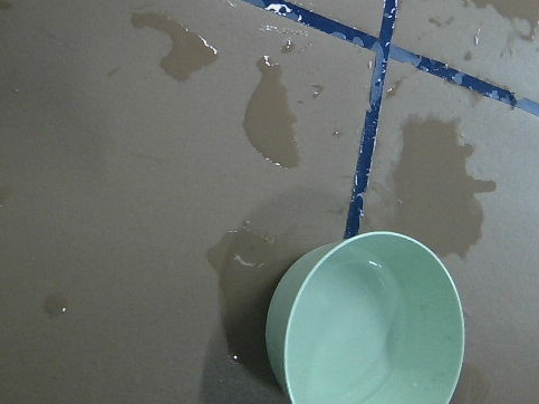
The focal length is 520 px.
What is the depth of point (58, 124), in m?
0.267
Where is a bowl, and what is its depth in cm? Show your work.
Pixel: (365, 326)
Opposite edges: (268, 318), (462, 318)
Size in the image = 462 - 268 = 194 px
Actual size ≈ 11.7 cm
Depth = focal length · actual size / size in the image = 520 · 11.7 / 194 = 31.4 cm
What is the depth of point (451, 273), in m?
0.357
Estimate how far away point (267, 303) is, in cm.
30.4
